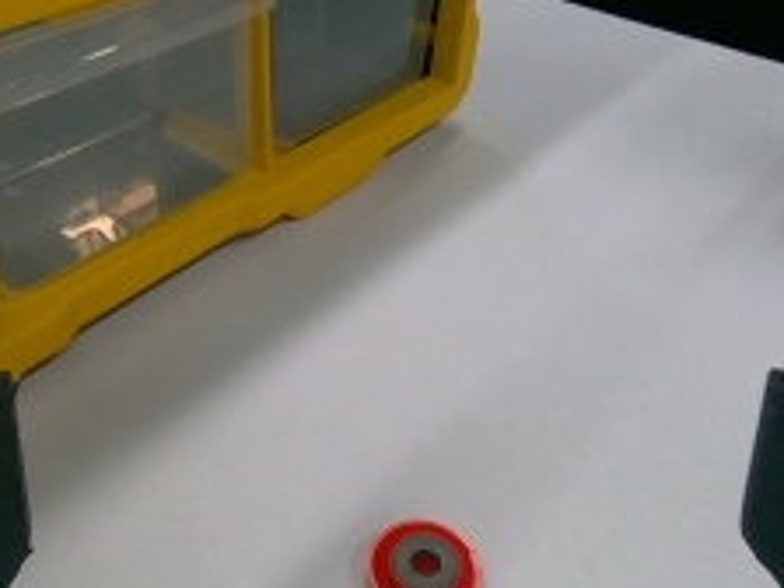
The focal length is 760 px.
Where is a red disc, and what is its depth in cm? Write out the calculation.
Position in the image: (425, 565)
Endpoints: (369, 572), (477, 572)
Size in pixels = 477 - 369 = 108 px
True size ≈ 2.8 cm
Distance from the camera = focal length × true size / size in pixels = 760 × 2.8 / 108 = 19.7 cm
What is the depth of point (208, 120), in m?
0.273
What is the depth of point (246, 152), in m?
0.295
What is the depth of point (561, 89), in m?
0.417
